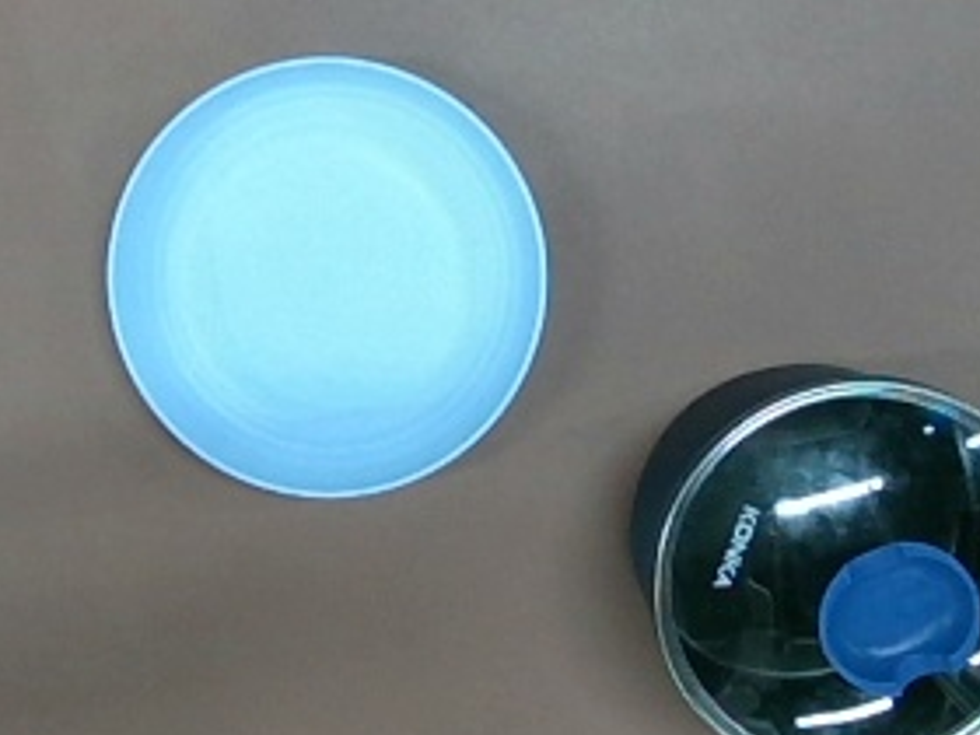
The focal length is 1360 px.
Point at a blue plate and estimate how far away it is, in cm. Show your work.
Position in the image: (330, 271)
Endpoints: (327, 57), (327, 495)
Size in pixels = 495 - 57 = 438 px
Physical size ≈ 20.1 cm
Depth = focal length * physical size / size in pixels = 1360 * 20.1 / 438 = 62.4 cm
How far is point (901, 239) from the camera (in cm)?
62.8
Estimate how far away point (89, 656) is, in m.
0.66
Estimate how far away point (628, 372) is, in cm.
63.9
